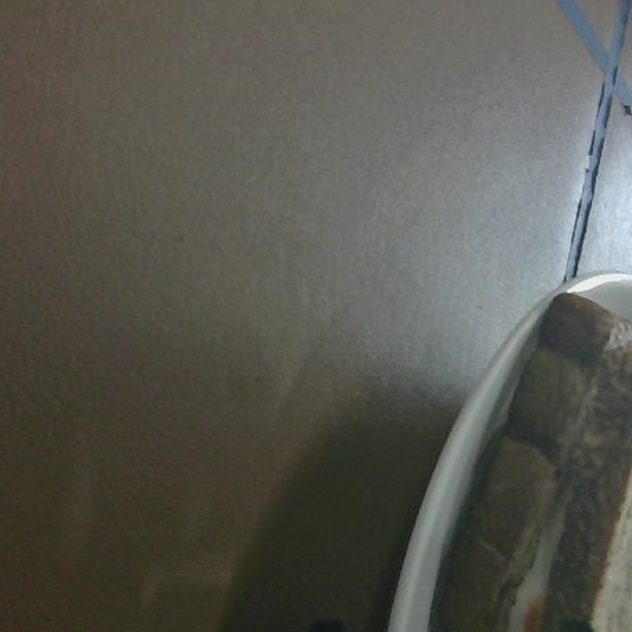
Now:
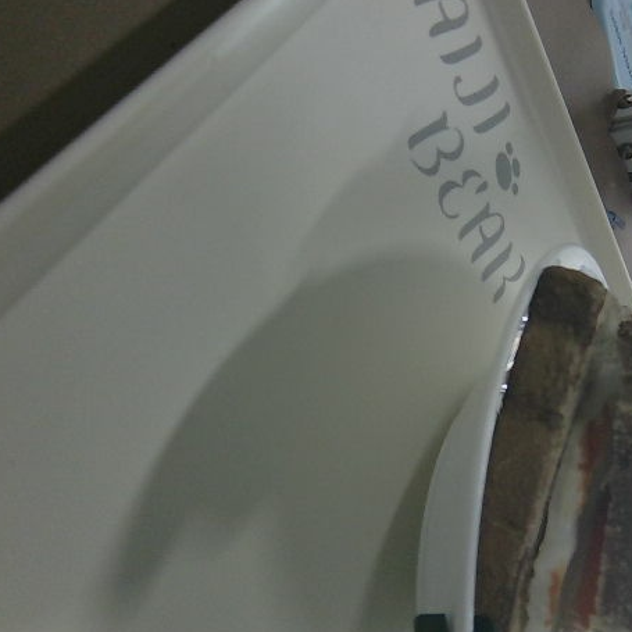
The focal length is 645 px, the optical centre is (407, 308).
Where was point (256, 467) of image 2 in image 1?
out of view
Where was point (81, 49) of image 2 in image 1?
out of view
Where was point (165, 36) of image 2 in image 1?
out of view
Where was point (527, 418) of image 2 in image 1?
moved
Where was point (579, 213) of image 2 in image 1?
out of view
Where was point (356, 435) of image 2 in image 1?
out of view
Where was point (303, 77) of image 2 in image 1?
out of view
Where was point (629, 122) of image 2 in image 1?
out of view
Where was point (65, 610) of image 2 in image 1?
out of view
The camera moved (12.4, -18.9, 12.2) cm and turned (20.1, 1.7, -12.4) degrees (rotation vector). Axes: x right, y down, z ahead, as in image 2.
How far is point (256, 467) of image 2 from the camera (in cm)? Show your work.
Same point in image 1: out of view, so can't triangulate
Depth by eye ≈ 16.0 cm
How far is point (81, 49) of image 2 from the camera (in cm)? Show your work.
Same point in image 1: out of view, so can't triangulate
Depth by eye ≈ 12.8 cm
